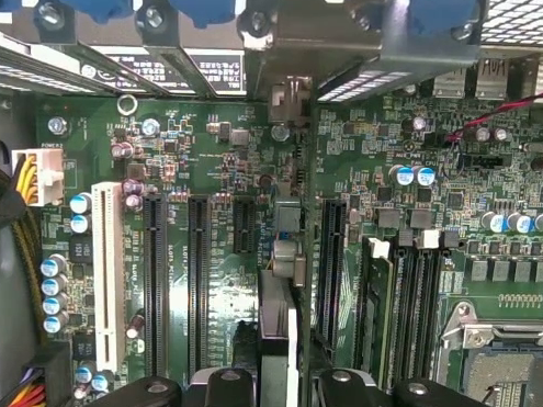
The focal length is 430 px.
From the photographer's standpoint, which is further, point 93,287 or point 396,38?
point 93,287

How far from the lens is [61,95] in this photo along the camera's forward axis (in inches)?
7.39

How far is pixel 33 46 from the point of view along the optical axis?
99mm

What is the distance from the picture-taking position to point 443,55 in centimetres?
8.8

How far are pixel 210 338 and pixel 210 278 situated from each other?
0.030 m

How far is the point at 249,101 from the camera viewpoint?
0.634 ft

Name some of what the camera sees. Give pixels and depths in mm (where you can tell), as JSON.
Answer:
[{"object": "processor socket", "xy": [516, 361], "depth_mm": 216}, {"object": "motherboard", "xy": [225, 159], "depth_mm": 196}, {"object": "gpu", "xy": [276, 340]}]

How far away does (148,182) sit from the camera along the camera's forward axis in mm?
196

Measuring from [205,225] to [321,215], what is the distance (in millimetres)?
54

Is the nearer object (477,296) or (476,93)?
(476,93)

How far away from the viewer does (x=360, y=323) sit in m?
0.208

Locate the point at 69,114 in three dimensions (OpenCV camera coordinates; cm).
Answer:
(-9.0, -4.0, 18.9)

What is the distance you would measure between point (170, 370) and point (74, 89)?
136 millimetres

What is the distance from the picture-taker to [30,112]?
7.60 inches

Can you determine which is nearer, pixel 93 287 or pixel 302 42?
pixel 302 42

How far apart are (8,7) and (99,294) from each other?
0.139 meters

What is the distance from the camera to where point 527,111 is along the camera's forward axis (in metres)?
0.199

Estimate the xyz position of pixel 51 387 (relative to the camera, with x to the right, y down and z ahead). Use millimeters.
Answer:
(-98, 82, 186)
